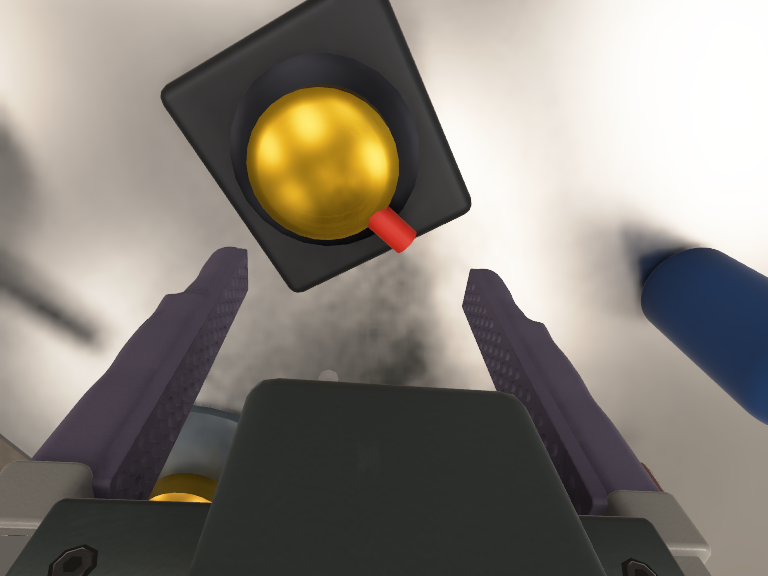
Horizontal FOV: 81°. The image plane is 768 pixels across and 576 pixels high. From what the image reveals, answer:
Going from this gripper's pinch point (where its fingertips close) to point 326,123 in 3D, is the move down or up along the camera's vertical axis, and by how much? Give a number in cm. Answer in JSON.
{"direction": "up", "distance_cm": 7.3}

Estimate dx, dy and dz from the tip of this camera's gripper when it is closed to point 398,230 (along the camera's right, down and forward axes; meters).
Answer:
(0.017, -0.027, 0.073)

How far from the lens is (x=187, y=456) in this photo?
36.6 cm

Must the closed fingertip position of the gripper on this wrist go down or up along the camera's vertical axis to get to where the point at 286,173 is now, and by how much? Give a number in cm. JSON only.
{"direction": "up", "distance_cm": 5.2}

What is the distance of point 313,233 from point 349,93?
7.1 cm

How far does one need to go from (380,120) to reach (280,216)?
69 millimetres

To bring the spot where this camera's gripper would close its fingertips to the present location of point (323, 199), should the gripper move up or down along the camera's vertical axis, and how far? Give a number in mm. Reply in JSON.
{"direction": "up", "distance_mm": 41}

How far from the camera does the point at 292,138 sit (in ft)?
0.70

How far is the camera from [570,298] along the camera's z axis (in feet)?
1.07

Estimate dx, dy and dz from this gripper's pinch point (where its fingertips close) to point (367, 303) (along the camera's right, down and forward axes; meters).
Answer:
(-0.002, 0.014, 0.151)

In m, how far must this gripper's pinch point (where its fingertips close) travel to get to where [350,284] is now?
0.14

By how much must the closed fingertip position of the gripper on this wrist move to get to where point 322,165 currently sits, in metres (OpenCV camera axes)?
(-0.021, -0.056, 0.051)

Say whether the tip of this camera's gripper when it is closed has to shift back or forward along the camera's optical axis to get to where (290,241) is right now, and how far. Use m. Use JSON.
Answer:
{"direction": "forward", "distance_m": 0.107}

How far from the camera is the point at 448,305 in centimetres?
32.4

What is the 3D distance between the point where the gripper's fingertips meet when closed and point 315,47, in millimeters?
134

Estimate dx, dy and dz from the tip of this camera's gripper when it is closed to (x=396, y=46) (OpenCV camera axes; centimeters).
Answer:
(1.6, -11.9, 6.1)

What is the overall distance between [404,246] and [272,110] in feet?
0.31

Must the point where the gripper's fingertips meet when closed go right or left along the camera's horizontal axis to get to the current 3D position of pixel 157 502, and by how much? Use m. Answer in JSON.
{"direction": "left", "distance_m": 0.020}

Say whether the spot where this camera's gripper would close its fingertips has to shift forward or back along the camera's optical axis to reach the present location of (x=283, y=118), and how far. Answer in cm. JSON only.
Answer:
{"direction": "forward", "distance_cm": 4.1}

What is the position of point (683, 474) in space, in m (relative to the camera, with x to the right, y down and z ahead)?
(0.281, 0.175, 0.425)
